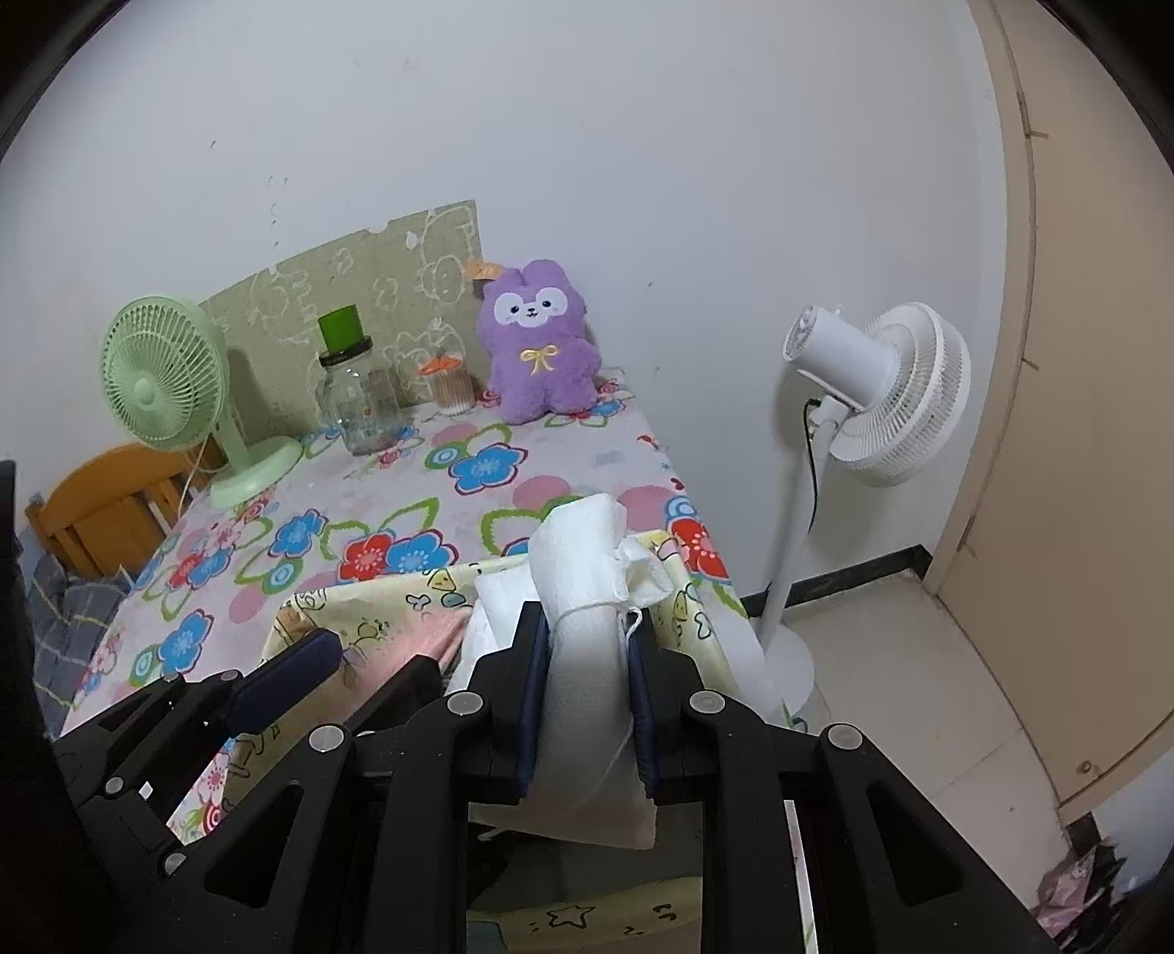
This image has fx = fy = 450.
Which side should I shove the white floor fan at pixel 894,379 from, right or left, so it slides out of the frame across the closer side edge? left
If the white floor fan at pixel 894,379 had been mistakenly moved to exactly where the purple plush bunny at pixel 532,329 is, which way would it need to go back in the image, left or right? right
